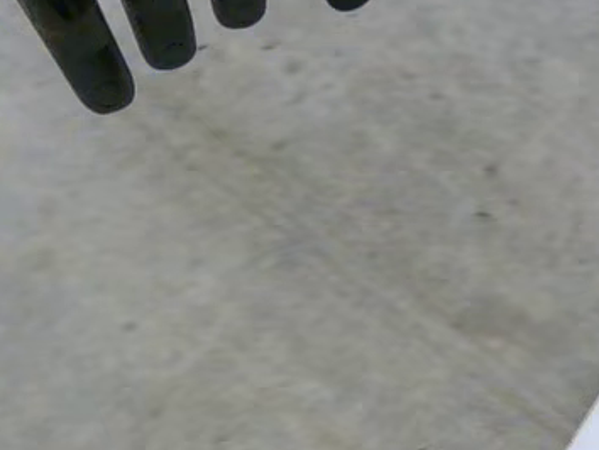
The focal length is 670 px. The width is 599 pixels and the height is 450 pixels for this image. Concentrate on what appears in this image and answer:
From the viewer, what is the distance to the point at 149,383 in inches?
19.50

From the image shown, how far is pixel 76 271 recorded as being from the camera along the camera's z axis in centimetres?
52.2

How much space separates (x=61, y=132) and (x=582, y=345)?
1.460 ft

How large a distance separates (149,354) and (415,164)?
25.4 centimetres

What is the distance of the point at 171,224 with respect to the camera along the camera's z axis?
53.0 centimetres

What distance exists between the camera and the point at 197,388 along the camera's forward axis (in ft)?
1.618

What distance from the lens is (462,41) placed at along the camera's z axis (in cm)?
56.8

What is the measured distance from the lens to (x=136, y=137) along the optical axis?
1.811 ft

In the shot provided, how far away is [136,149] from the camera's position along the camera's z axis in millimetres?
549

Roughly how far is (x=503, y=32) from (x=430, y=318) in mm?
260

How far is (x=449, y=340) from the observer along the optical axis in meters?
0.495

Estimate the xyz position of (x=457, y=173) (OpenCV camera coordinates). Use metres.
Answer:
(0.129, -0.042, 0.534)

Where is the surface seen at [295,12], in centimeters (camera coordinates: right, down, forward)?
(-0.2, -18.1, 58.1)

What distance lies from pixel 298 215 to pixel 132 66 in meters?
0.190

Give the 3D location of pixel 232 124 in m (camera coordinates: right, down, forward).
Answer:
(-0.053, -0.081, 0.553)

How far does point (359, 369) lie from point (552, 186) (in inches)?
8.52

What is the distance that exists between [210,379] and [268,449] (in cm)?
6.6

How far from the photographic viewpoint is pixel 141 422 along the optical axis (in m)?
0.488
